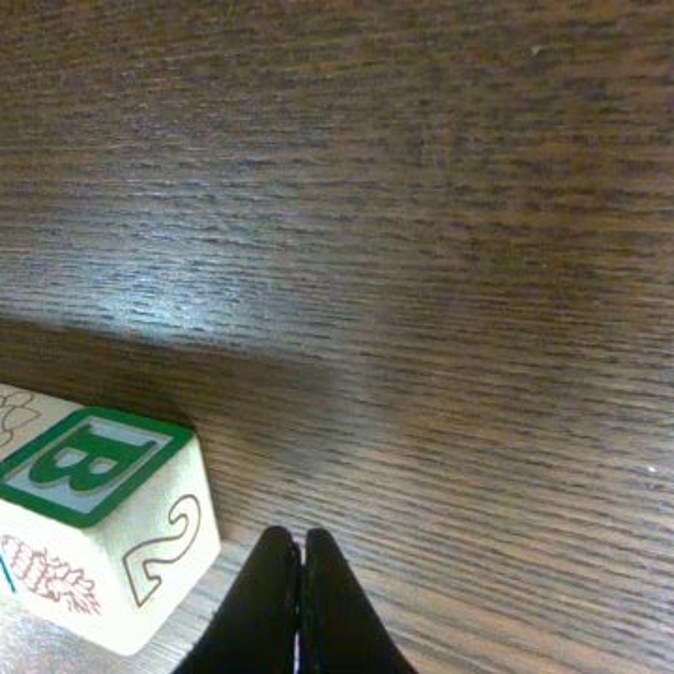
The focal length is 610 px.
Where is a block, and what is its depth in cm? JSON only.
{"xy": [94, 498], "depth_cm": 10.3}
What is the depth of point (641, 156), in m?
0.06
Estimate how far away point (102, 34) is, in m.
0.09
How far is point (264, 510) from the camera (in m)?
0.12
